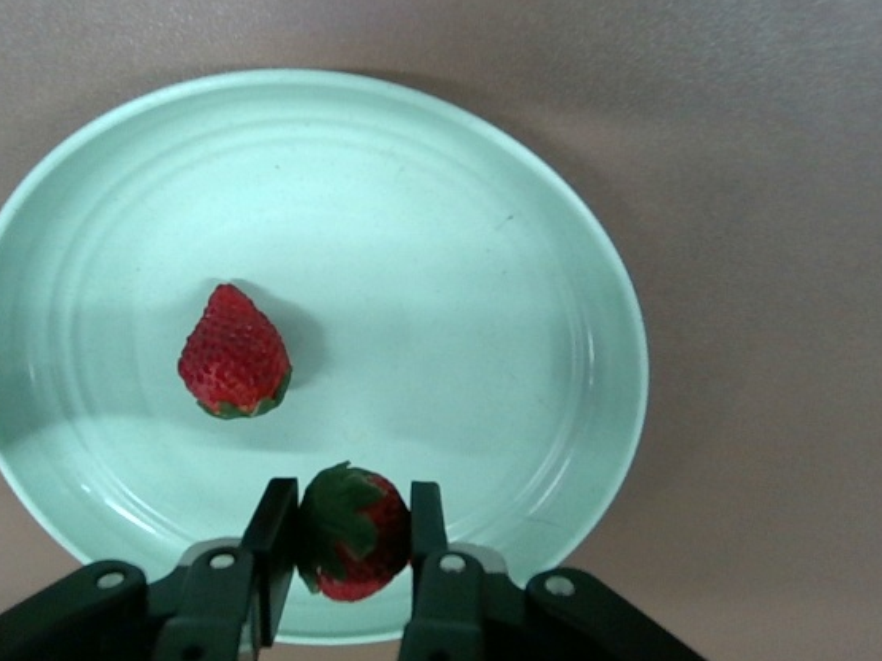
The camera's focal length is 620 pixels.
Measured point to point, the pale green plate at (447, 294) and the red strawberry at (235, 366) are 6.6 cm apart.
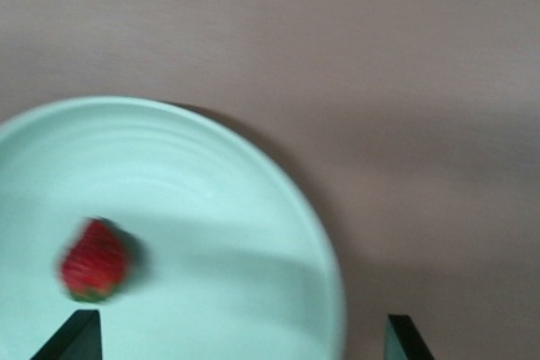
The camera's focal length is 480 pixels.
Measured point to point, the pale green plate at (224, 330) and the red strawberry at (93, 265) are 7.1 cm apart.
